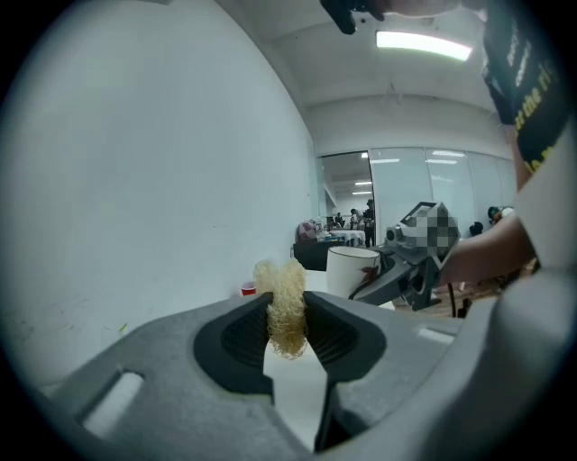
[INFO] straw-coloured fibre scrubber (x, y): <287, 305>
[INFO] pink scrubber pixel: Not found
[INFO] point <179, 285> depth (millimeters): 326
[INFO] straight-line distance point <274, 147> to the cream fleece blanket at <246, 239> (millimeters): No cream fleece blanket in view
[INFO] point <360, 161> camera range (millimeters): 2294
